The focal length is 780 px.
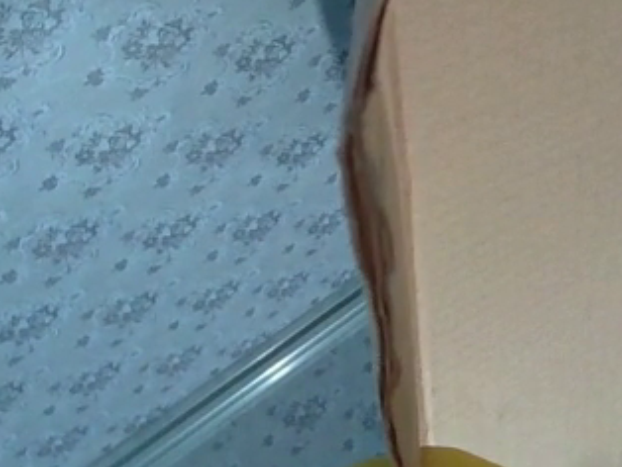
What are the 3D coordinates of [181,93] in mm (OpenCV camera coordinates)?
(-91, -100, 564)

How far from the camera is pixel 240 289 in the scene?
2.523 ft

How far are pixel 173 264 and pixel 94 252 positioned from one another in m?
0.079

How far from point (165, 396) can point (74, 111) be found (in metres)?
0.387

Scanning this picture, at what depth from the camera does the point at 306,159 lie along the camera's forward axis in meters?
0.687

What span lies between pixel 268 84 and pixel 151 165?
10.7 centimetres

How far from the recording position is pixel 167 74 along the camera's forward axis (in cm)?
54.5

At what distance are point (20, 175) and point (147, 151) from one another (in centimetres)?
8.8

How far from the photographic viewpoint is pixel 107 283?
66.2 cm

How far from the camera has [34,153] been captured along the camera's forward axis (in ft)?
1.754

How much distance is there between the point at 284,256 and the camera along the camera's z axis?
77.2 centimetres

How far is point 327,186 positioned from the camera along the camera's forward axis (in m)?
0.733

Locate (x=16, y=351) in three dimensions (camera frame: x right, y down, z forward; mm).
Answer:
(-235, 94, 659)

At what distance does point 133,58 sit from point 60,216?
0.451ft

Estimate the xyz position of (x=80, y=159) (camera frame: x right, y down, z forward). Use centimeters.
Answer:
(-15.8, -5.2, 55.7)

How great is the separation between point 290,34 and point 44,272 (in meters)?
0.259

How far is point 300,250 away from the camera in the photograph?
77.9 cm

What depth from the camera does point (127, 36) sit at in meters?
0.508
